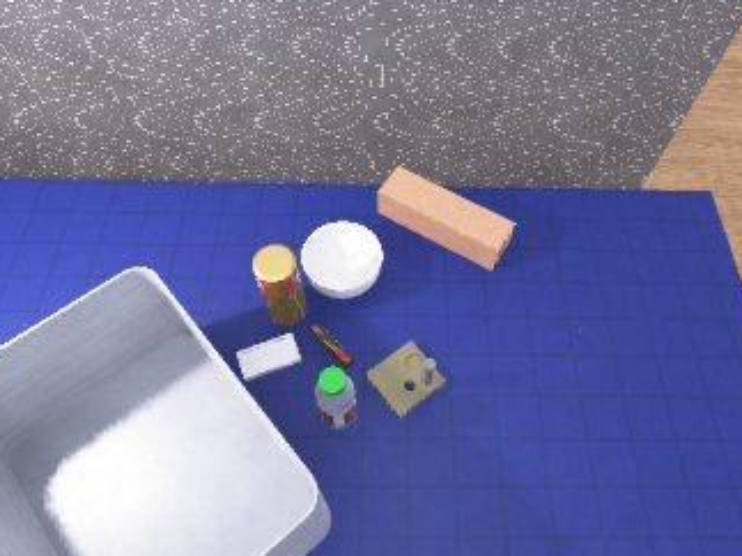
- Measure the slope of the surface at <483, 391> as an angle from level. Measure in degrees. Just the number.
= 0
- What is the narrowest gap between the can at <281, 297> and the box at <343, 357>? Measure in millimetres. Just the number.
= 26
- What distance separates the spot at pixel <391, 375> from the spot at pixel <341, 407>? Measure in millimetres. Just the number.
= 112
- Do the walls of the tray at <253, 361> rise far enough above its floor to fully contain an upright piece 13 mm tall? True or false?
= false
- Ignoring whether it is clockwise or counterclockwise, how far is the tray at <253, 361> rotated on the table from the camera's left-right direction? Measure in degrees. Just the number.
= 22
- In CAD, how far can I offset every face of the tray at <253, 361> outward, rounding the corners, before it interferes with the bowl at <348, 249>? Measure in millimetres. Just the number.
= 68
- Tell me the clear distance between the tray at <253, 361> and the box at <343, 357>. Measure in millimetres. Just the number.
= 25
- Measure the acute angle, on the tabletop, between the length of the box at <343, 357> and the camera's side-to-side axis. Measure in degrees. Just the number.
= 46
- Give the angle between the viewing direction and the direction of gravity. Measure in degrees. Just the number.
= 30
